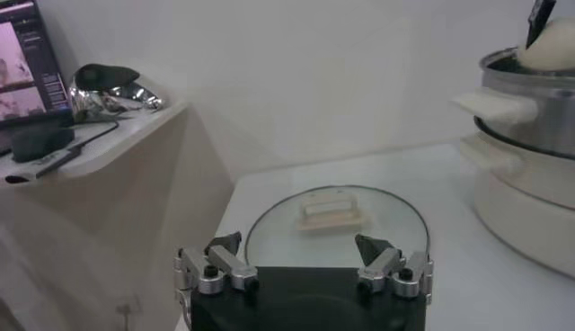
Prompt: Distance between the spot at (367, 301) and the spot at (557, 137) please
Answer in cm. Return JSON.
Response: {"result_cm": 27.2}

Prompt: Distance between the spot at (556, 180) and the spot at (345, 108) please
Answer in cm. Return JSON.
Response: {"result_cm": 41.4}

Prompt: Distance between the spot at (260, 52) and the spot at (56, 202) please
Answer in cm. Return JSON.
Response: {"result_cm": 69.7}

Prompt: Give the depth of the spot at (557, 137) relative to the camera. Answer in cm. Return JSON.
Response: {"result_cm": 27.5}

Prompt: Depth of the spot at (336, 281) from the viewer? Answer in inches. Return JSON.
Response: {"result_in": 5.9}

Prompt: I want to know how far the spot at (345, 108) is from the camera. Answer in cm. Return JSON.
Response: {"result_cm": 65.4}

